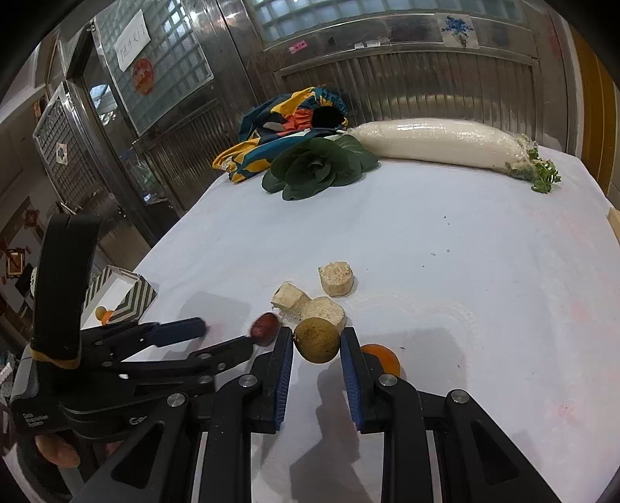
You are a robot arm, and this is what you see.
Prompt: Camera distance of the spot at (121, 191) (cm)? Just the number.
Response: 137.1

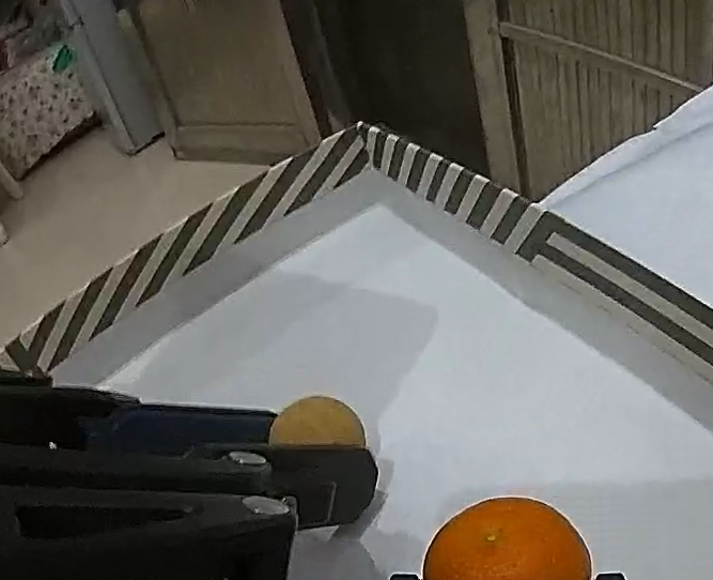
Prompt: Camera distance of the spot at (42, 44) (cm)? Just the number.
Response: 311.3

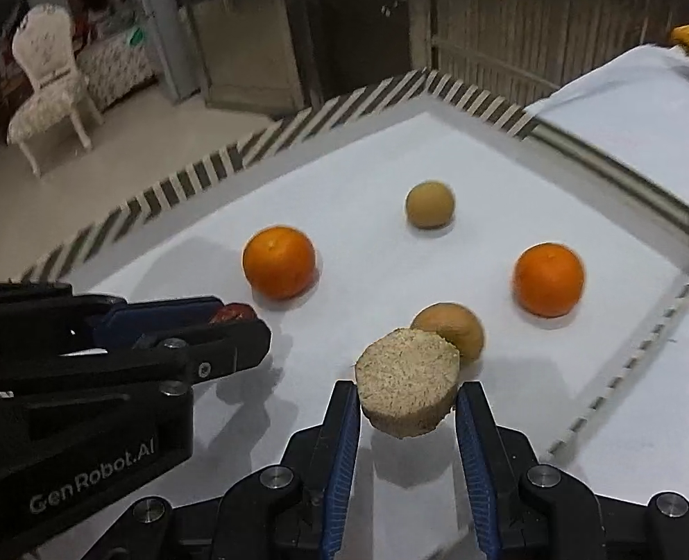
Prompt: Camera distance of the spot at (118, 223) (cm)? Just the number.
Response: 22.2

